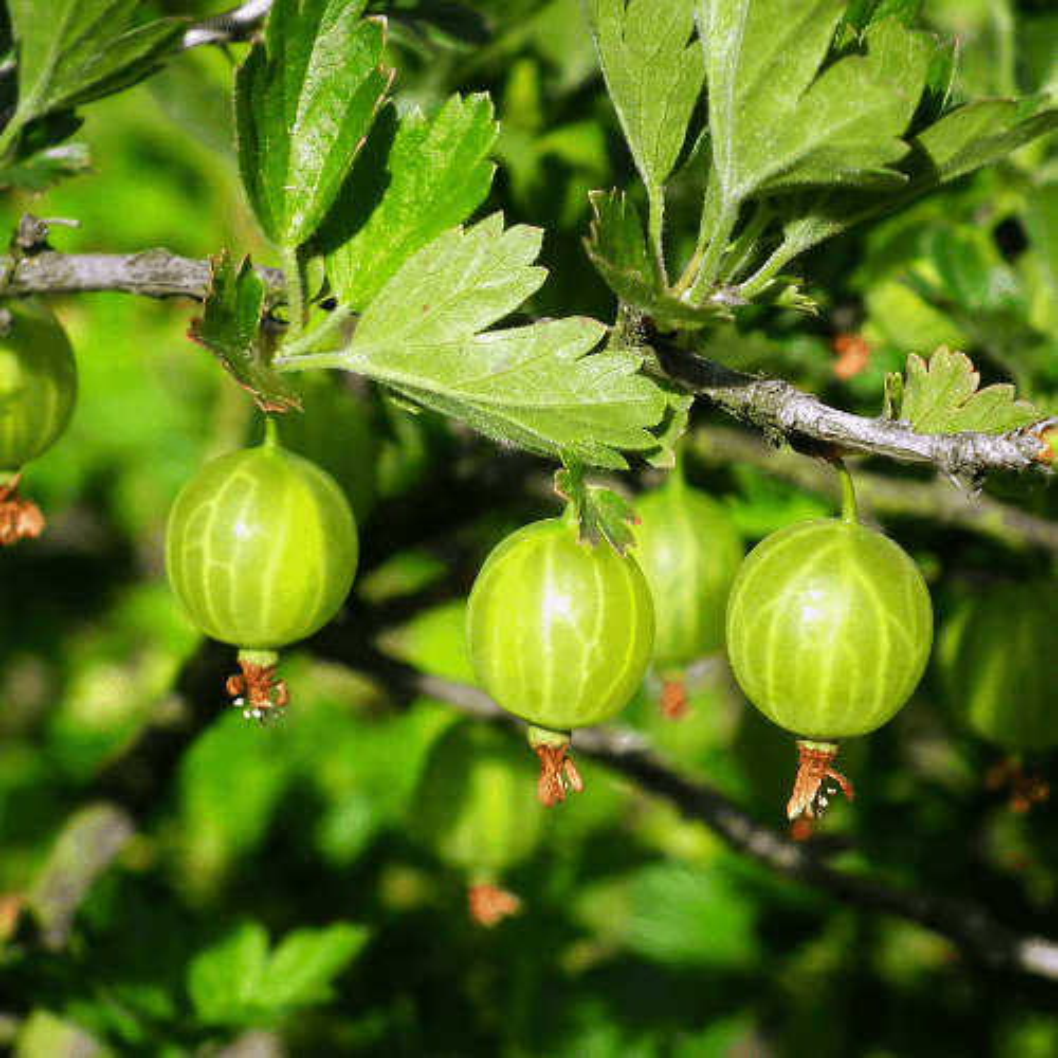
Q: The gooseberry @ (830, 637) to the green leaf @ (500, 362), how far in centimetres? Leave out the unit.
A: 3.4
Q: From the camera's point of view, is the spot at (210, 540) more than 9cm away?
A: Yes.
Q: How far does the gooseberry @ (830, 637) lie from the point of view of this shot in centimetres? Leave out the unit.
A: 14.0
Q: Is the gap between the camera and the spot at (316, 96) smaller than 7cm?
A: No.
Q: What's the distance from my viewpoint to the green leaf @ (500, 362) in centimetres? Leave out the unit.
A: 13.7
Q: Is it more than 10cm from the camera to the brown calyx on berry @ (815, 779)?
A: Yes.
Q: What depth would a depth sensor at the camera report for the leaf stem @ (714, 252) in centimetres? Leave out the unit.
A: 13.7
